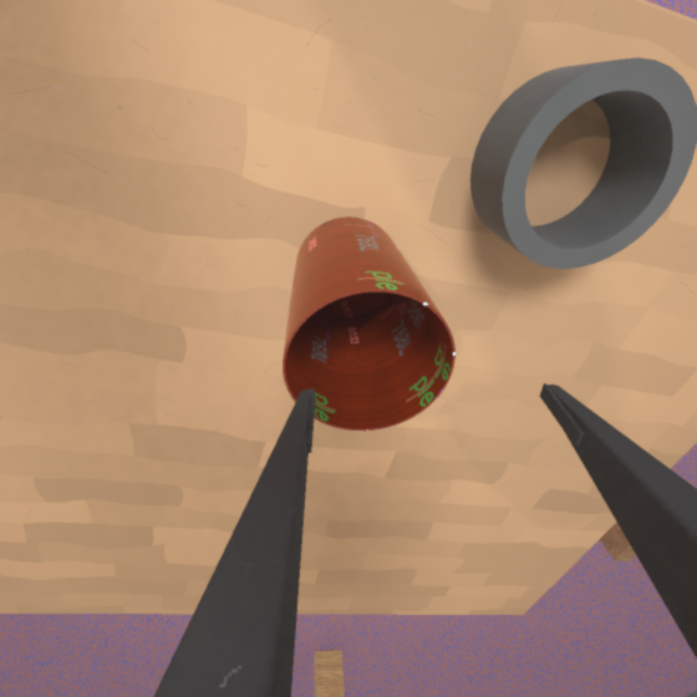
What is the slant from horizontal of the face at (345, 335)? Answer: 89 degrees
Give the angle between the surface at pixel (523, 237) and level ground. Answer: 0 degrees
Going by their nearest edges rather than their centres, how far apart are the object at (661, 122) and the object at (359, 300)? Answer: 56mm
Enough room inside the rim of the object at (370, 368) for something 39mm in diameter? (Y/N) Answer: Y
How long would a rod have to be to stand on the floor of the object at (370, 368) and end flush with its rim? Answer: 113mm
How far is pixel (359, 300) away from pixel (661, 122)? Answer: 190mm
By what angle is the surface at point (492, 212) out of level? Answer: 90 degrees
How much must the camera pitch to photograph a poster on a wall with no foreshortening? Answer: 56 degrees
